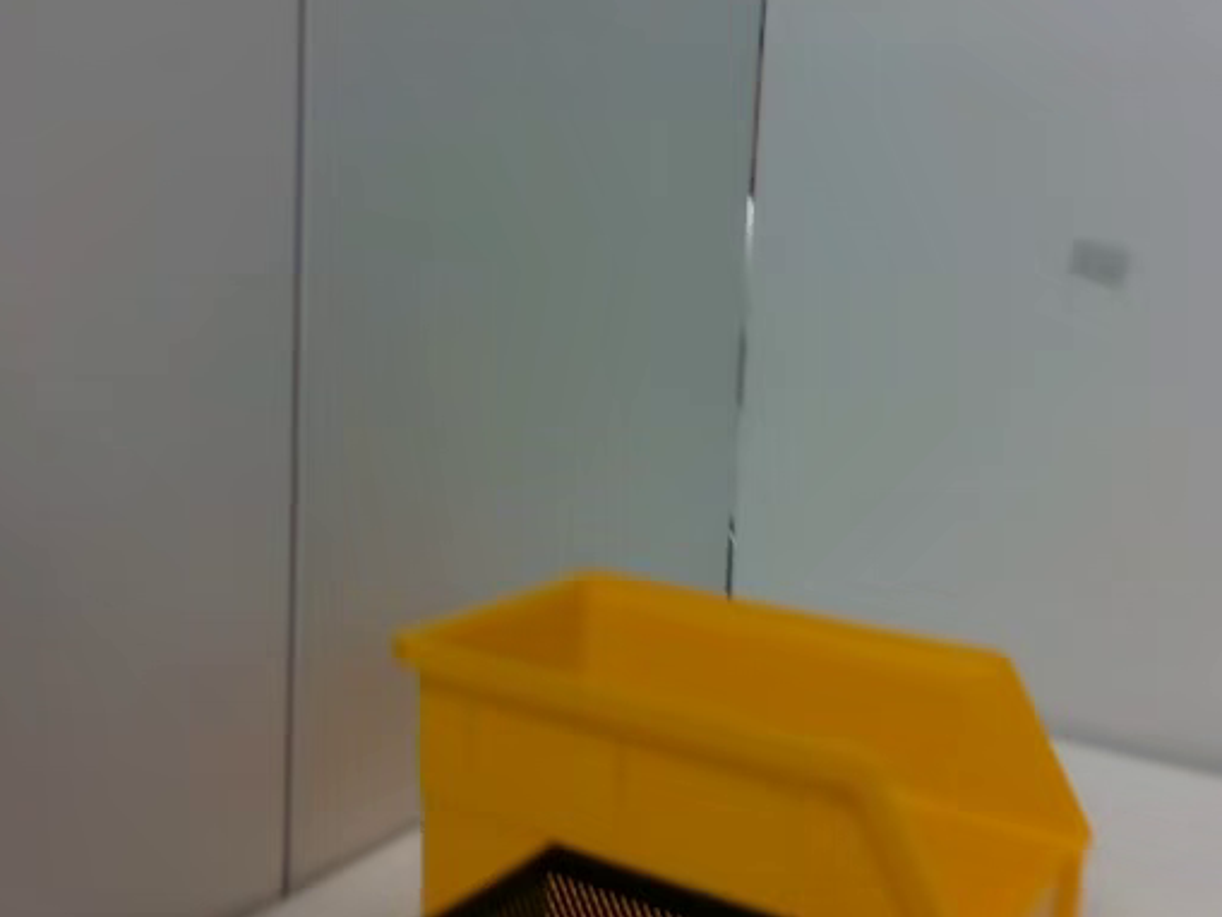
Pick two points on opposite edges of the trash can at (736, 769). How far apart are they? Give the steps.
Actual size ≈ 23.4 cm
Endpoints: (418, 769), (1062, 769)
Apparent size = 1062 - 418 = 644 px
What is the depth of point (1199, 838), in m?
0.692
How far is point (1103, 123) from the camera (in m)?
0.798
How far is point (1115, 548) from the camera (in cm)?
81.0
